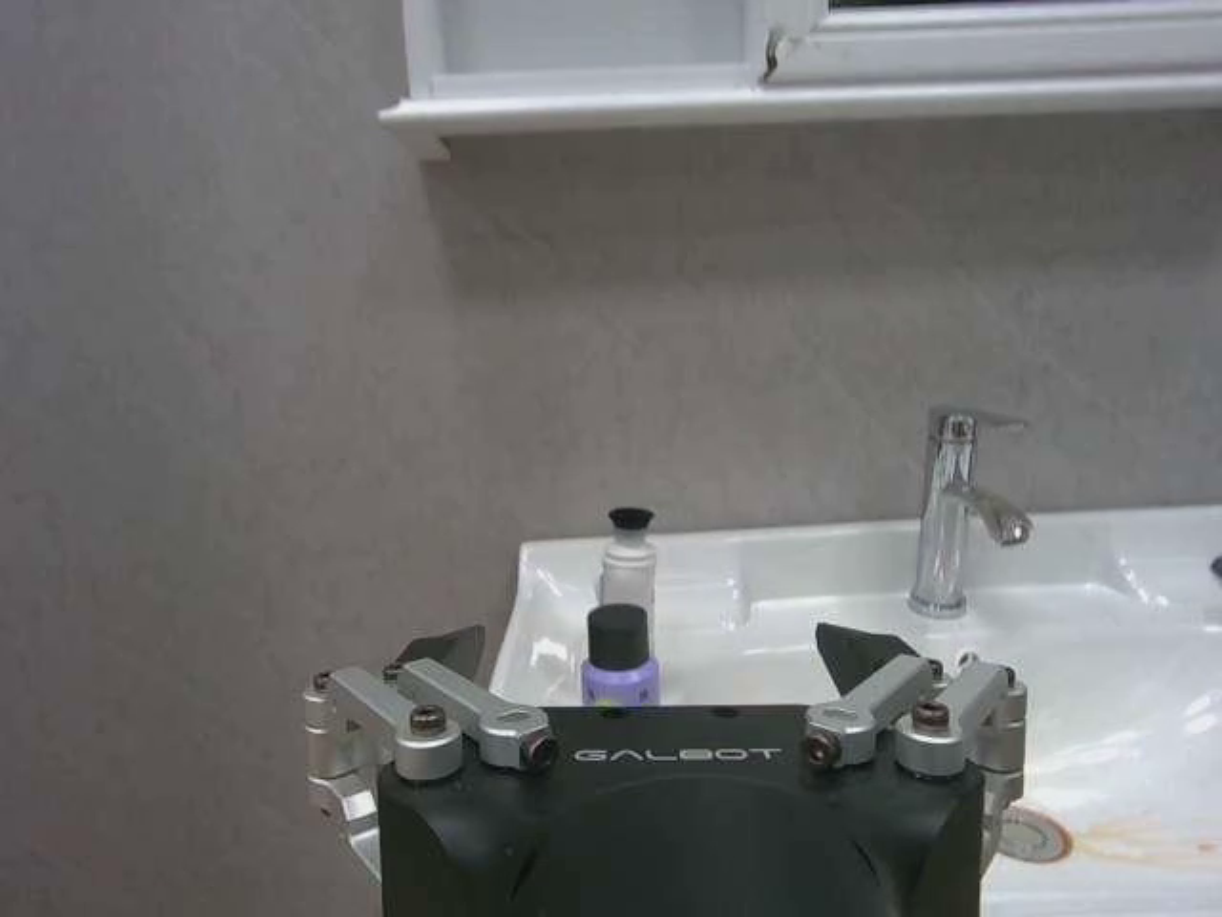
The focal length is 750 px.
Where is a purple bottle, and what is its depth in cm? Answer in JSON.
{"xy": [621, 669], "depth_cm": 40.5}
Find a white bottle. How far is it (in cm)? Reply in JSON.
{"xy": [631, 558], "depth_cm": 52.2}
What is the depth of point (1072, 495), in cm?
76.0
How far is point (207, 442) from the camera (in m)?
0.721
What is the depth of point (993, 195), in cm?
69.9
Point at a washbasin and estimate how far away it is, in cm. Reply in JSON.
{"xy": [1100, 610], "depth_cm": 69.7}
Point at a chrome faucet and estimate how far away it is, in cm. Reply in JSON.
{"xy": [951, 495], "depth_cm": 65.0}
